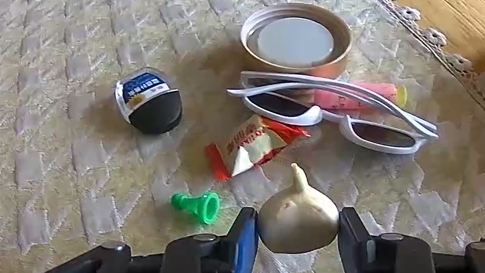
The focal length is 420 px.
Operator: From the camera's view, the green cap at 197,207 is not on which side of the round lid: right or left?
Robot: Right.
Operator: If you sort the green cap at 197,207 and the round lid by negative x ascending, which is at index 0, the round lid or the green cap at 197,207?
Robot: The round lid.
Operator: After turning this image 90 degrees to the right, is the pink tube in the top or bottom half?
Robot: Bottom.
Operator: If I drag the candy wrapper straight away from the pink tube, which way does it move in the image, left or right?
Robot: Left.
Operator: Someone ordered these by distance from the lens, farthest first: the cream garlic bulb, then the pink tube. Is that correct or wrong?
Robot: Wrong.
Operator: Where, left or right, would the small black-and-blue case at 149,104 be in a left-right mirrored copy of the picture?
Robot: Right.
